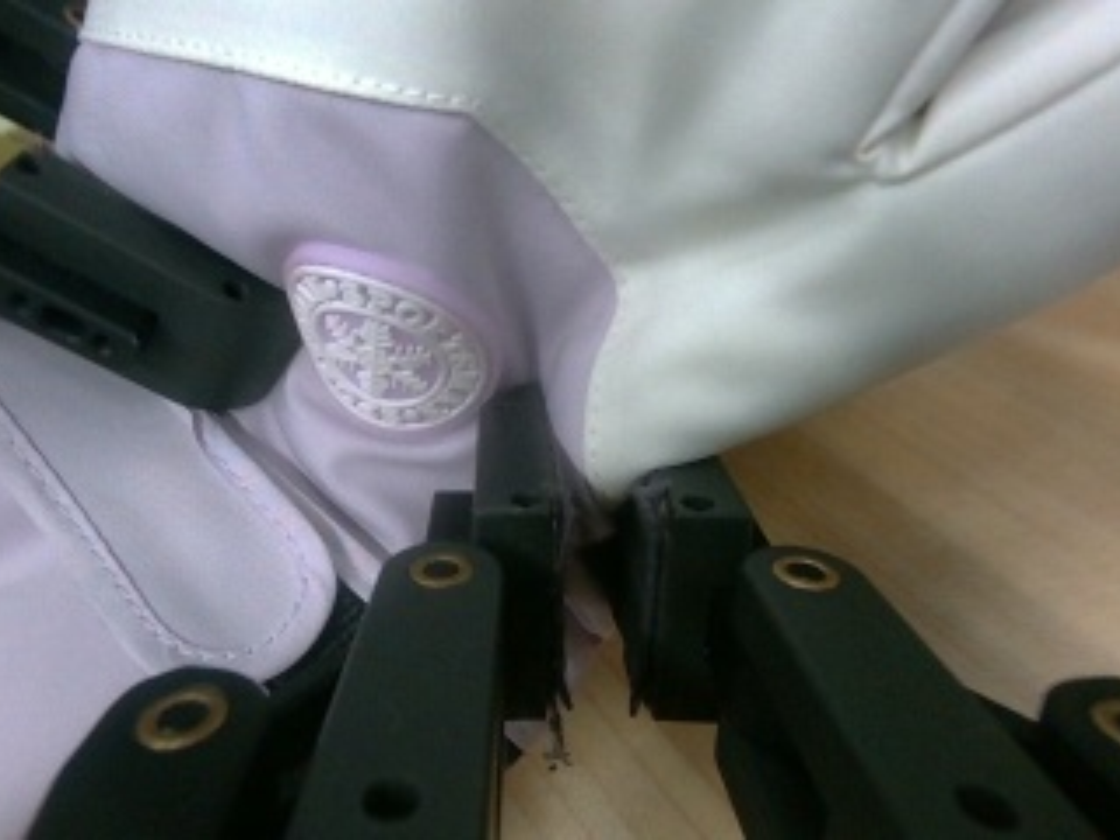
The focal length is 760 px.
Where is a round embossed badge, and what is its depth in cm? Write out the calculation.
Location: (397, 358)
Opposite edges: (302, 327), (485, 388)
Size in the image = √((485 - 302)² + (388 - 327)²) = 193 px
Physical size ≈ 2.1 cm
Distance = focal length × physical size / size in the image = 760 × 2.1 / 193 = 8.3 cm
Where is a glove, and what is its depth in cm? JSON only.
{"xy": [677, 211], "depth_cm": 7.4}
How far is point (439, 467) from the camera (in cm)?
9.1
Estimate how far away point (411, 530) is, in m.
0.091
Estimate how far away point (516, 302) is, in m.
0.083
